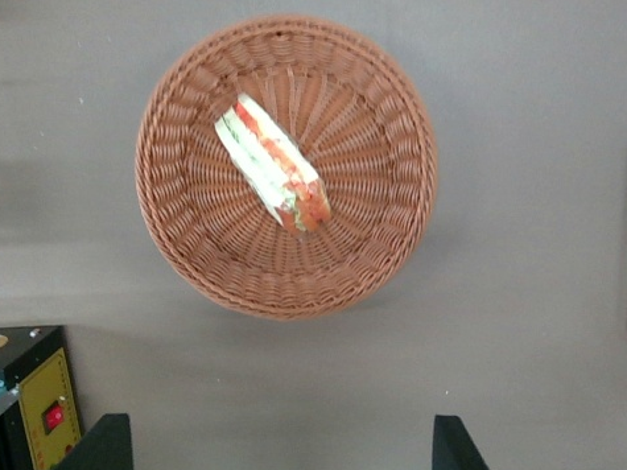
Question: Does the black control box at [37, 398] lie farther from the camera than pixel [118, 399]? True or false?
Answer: False.

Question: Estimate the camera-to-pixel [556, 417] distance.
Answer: 612 mm.

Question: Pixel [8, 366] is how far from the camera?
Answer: 488 mm.

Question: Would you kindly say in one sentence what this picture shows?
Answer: The picture shows a view from above of what looks like a wrapped sandwich in a round wicker basket on a grey surface, with part of a black and yellow device nearby.

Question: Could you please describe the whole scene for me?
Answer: A round, brown woven basket sits on a plain grey surface, with a wrapped item that looks like a sandwich inside it. At the lower left is part of a black and yellow device with a red switch. Two dark gripper fingers show at the bottom edge.

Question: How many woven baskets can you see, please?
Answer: One basket

